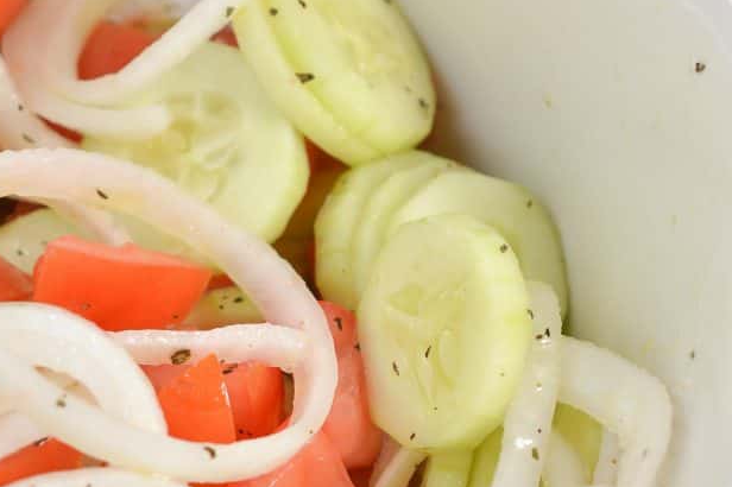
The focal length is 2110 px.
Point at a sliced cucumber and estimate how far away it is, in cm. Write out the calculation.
Pixel: (443, 333)
Edge pixels: (433, 448), (454, 215)
Size in the image = √((454 - 433)² + (448 - 215)²) = 234 px
Real size ≈ 4.0 cm
Distance = focal length × real size / size in the image = 2110 × 4.0 / 234 = 36.1 cm
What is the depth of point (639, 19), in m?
0.364
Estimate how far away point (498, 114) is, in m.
0.408
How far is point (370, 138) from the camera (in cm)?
39.6
